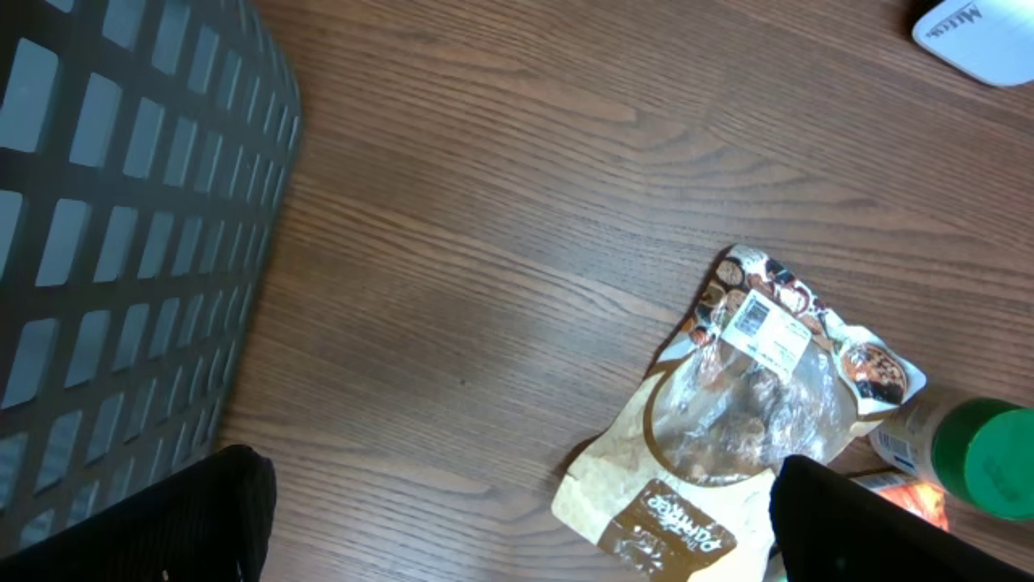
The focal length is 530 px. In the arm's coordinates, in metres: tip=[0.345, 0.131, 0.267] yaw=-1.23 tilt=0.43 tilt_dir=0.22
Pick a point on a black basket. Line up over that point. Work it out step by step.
Black basket: at (152, 112)
Spot straight below the gripper: (495, 328)
Gap right in the image ≈ -0.122 m
Gap up in the image ≈ 0.092 m
Image right, in the arm's axes = (cos(yaw), sin(yaw)) = (cos(-1.23), sin(-1.23)) = (0.334, -0.942)
Image up, in the arm's axes = (-sin(yaw), cos(yaw)) = (0.942, 0.334)
Move = gap right * image right + gap up * image up = -0.122 * (0.334, -0.942) + 0.092 * (0.942, 0.334) = (0.046, 0.146) m
New position = tip + move = (0.345, 0.131) + (0.046, 0.146) = (0.391, 0.277) m
Distance to move = sqrt(0.046^2 + 0.146^2) = 0.153 m
Already lined up (within 0.02 m)? 0.153 >= 0.02, so no
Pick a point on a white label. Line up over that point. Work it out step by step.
White label: at (766, 333)
Spot straight below the gripper: (495, 328)
Gap right in the image ≈ 0.179 m
Gap up in the image ≈ 0.001 m
Image right, in the arm's axes = (cos(yaw), sin(yaw)) = (cos(-1.23), sin(-1.23)) = (0.334, -0.942)
Image up, in the arm's axes = (-sin(yaw), cos(yaw)) = (0.942, 0.334)
Move = gap right * image right + gap up * image up = 0.179 * (0.334, -0.942) + 0.001 * (0.942, 0.334) = (0.061, -0.168) m
New position = tip + move = (0.345, 0.131) + (0.061, -0.168) = (0.406, -0.037) m
Distance to move = sqrt(0.061^2 + (-0.168)^2) = 0.179 m
Already lined up (within 0.02 m)? 0.179 >= 0.02, so no
